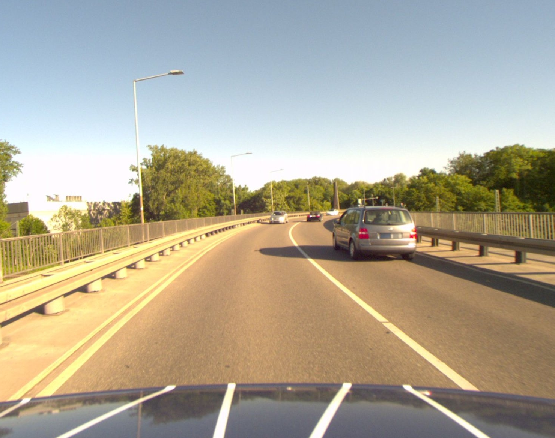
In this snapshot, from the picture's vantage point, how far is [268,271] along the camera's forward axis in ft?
30.6

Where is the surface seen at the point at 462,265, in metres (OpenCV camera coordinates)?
(4.81, 1.24, 9.91)

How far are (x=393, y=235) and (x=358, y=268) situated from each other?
1571 millimetres

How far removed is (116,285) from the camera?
23.3 ft

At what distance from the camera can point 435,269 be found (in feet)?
31.6

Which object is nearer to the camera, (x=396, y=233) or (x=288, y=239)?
(x=396, y=233)

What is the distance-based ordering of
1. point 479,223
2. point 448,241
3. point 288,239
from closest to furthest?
point 448,241 < point 479,223 < point 288,239

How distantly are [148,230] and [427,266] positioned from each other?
1283 centimetres

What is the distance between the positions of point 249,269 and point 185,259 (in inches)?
118

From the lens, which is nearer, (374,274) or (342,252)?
(374,274)

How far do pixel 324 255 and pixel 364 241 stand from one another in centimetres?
336

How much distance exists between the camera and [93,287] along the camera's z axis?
526 centimetres

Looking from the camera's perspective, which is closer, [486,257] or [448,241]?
[486,257]

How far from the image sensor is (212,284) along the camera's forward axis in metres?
7.79

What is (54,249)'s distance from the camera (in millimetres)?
8981

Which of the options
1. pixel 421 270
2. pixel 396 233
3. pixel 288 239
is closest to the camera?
pixel 396 233

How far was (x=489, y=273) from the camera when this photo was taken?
8839 millimetres

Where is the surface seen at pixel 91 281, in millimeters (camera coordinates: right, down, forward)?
(-3094, 1041, 5272)

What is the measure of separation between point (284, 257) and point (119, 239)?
6886mm

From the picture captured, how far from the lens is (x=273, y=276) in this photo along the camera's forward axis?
862 cm

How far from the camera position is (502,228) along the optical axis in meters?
13.7

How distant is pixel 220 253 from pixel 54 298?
9139mm

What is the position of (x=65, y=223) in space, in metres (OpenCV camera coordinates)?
(-49.55, 1.03, 73.36)
